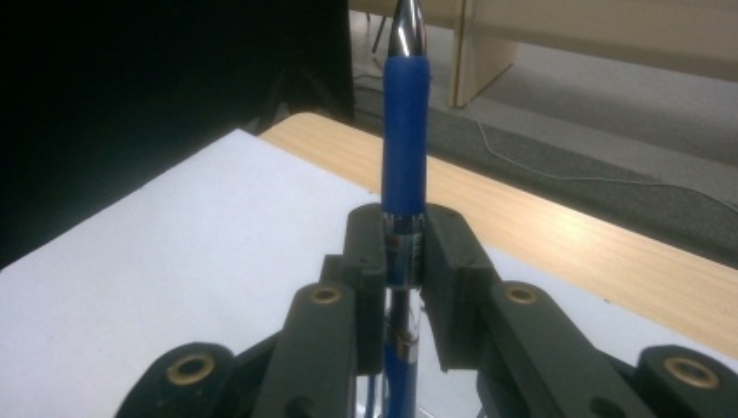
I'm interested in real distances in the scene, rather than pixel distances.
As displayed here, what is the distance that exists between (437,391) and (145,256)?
0.254m

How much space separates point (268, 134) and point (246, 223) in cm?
17.3

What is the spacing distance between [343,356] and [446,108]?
72.09 inches

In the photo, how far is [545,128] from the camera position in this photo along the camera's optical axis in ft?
5.285

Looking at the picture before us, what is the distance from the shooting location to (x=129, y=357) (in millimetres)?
250

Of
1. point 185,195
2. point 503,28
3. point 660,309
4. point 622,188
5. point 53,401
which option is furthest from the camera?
point 503,28

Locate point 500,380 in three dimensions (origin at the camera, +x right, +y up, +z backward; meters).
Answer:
(0.021, -0.028, -0.061)

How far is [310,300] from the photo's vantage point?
6.7 centimetres

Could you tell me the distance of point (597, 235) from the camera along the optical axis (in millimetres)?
319

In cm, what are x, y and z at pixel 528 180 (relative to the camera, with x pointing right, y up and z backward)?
(59.1, 10.6, -139.6)

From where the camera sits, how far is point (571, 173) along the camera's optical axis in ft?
4.609

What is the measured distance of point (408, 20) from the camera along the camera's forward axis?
79mm

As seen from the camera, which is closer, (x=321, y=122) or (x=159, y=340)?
(x=159, y=340)

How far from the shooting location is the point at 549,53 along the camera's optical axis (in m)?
2.122

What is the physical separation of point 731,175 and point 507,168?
764 millimetres

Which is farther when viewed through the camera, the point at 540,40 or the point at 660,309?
the point at 540,40

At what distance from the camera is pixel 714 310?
0.264m

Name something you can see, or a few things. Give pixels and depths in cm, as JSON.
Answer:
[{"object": "blue pen", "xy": [406, 166], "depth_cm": 8.4}]
